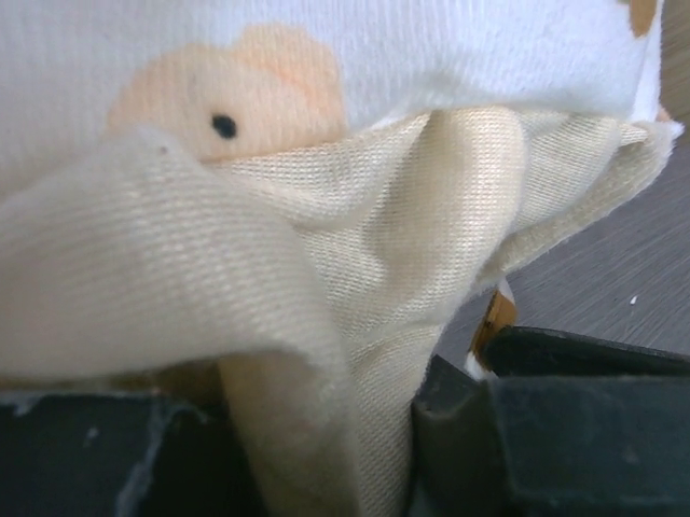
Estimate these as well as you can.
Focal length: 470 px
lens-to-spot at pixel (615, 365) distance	0.130 meters
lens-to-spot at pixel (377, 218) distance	0.072 meters
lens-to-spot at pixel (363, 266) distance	0.071 meters
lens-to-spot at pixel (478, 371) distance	0.155 meters
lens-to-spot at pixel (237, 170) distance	0.060 meters
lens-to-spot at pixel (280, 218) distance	0.061 meters
